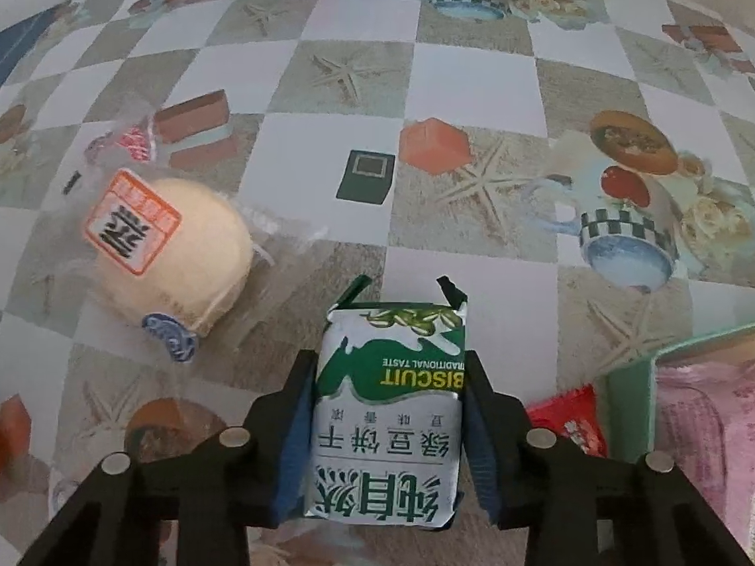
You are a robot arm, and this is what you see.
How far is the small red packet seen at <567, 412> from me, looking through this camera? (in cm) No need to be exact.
12 centimetres

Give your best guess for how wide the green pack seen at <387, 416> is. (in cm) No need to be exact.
4 centimetres

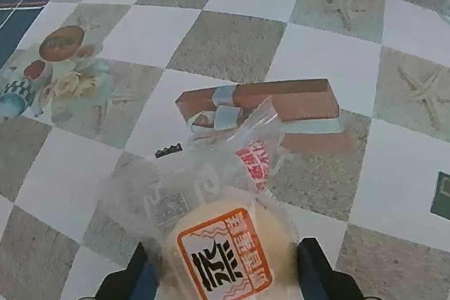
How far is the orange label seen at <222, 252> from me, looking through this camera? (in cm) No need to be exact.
10 centimetres

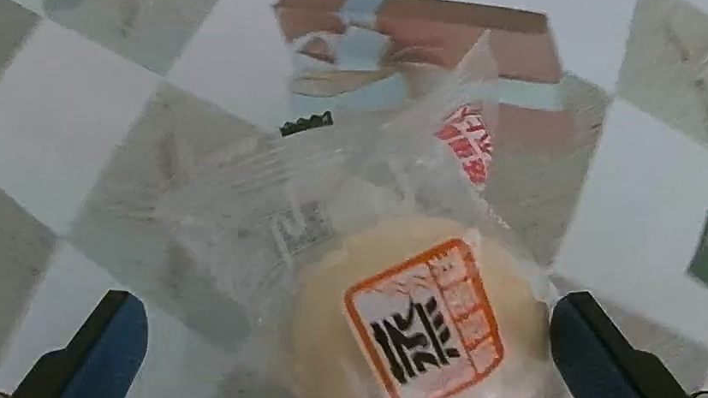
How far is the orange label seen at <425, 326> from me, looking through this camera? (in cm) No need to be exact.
9 centimetres

